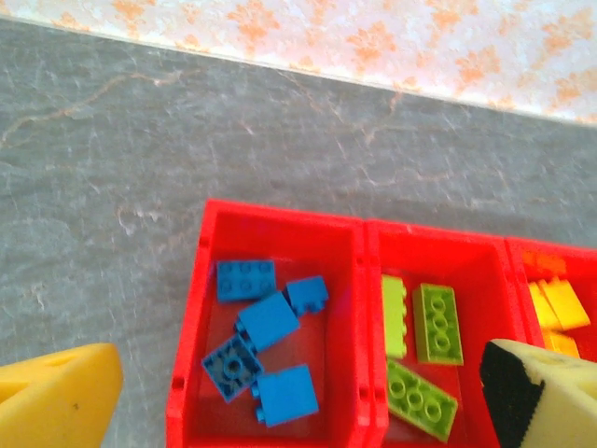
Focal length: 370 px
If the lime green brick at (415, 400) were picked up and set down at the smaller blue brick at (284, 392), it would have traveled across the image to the left.
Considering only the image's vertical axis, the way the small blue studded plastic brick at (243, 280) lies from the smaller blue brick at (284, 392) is up.
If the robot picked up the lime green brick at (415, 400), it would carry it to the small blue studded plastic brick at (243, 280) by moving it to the left in the frame.
